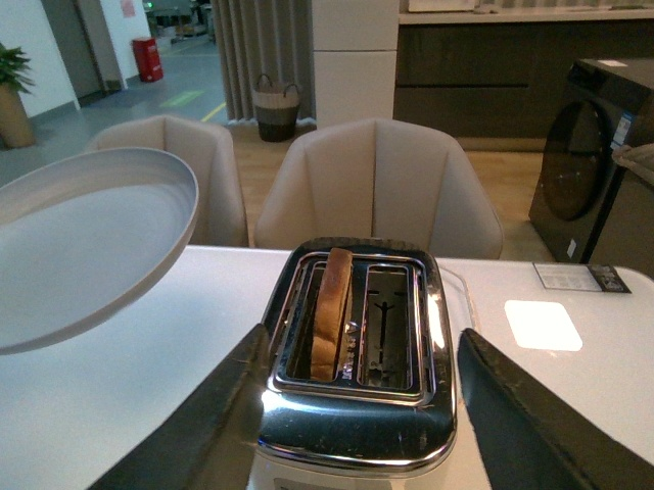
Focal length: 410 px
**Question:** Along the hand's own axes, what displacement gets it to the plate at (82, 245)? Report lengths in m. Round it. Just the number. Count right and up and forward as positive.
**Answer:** -0.21, -0.09, 0.21

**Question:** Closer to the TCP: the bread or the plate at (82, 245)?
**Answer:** bread

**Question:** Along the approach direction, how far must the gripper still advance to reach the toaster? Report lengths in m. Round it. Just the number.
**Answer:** 0.10

